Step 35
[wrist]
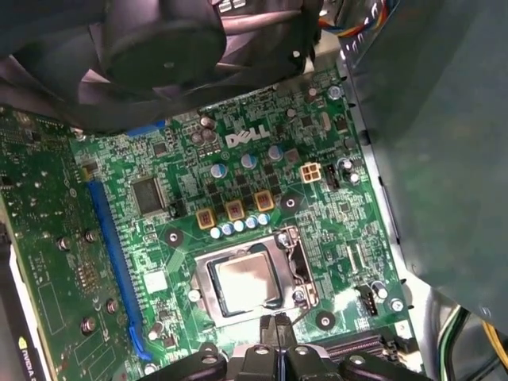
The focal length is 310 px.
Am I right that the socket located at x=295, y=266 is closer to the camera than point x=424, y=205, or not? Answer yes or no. No
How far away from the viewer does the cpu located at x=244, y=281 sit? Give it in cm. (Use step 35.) Approximately 18.7 centimetres
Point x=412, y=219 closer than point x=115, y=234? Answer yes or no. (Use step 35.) Yes
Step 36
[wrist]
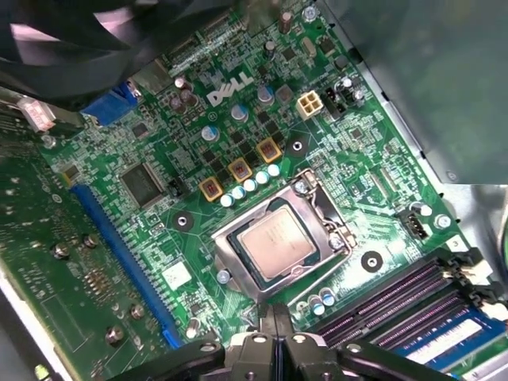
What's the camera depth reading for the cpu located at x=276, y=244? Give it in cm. Approximately 16.7 centimetres
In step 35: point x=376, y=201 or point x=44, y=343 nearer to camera Point x=44, y=343
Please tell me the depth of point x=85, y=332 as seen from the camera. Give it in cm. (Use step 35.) Approximately 14.8 centimetres
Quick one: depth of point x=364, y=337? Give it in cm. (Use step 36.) Approximately 16.7 centimetres
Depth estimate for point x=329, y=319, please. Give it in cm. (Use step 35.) Approximately 19.1 centimetres
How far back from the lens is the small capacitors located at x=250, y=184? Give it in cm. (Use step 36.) Approximately 16.4 centimetres
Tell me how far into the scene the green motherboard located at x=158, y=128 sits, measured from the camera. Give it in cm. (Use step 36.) Approximately 17.3 centimetres
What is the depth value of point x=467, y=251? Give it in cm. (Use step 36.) Approximately 15.3 centimetres
